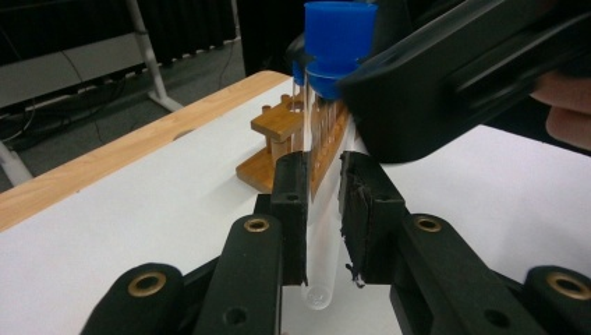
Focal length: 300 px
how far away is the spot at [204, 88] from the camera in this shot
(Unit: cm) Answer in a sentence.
The spot at [204, 88] is at a depth of 195.6cm.
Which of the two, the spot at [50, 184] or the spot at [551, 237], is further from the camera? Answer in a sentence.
Comparing how far the spot at [50, 184] and the spot at [551, 237] are from the camera, the farther is the spot at [50, 184].
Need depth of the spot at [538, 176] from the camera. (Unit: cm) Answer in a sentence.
From the lens, the spot at [538, 176] is about 33.5cm away.
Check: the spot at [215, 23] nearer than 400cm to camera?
Yes
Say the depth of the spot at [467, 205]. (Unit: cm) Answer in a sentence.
In this image, the depth of the spot at [467, 205] is roughly 30.4cm.
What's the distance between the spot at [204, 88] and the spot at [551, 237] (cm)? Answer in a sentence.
The straight-line distance between the spot at [204, 88] and the spot at [551, 237] is 196.1cm.
